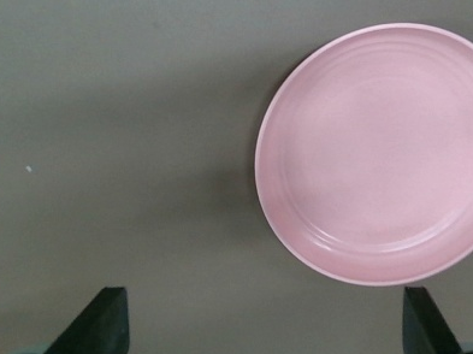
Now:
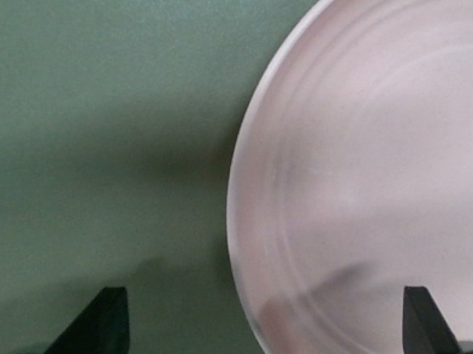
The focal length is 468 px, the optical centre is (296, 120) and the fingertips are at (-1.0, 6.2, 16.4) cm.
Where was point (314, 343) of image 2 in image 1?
[292, 220]
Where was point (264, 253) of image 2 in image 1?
[269, 170]
